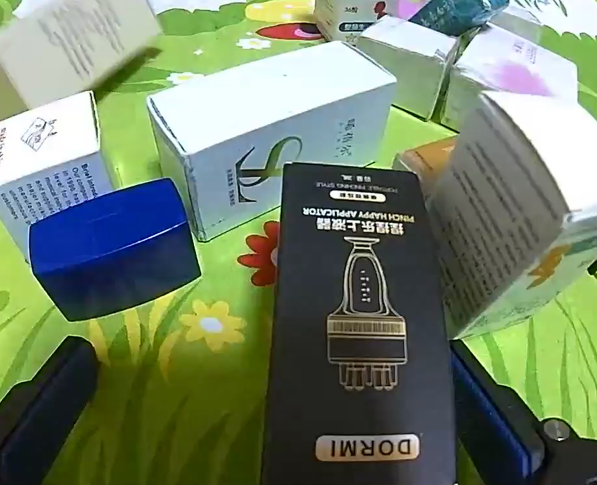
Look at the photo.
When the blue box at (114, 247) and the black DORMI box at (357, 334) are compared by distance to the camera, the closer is the black DORMI box.
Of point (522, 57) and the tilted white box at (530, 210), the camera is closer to the tilted white box at (530, 210).
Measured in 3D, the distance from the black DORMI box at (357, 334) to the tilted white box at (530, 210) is 1.8 inches.
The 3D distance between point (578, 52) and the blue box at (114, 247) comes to 15.6 inches.
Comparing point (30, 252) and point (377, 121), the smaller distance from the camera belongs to point (30, 252).
